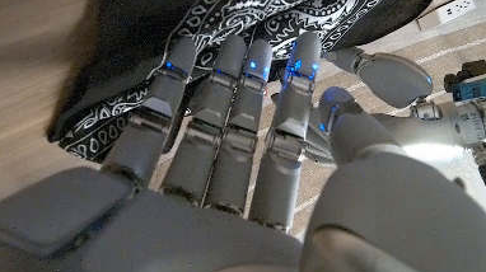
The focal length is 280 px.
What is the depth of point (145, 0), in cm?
12.1
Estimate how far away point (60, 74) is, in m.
0.148
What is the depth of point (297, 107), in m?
0.115
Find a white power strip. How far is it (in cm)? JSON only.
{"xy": [461, 5], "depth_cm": 83.5}
